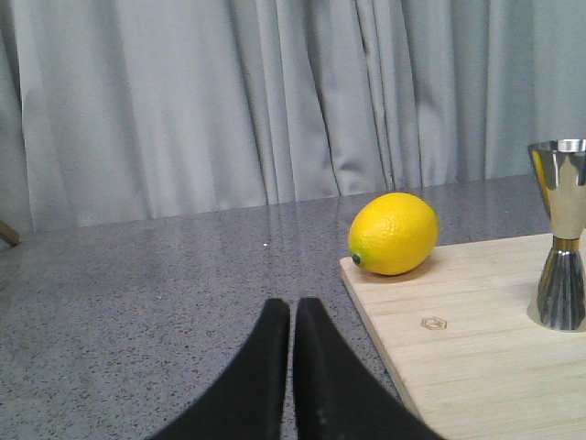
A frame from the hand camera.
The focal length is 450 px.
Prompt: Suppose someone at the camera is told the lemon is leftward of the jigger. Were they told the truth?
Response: yes

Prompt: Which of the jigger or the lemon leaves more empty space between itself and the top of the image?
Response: the jigger

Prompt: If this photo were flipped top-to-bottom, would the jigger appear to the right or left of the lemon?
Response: right

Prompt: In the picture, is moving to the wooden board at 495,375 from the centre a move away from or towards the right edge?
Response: towards

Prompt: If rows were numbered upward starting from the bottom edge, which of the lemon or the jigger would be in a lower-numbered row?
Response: the jigger

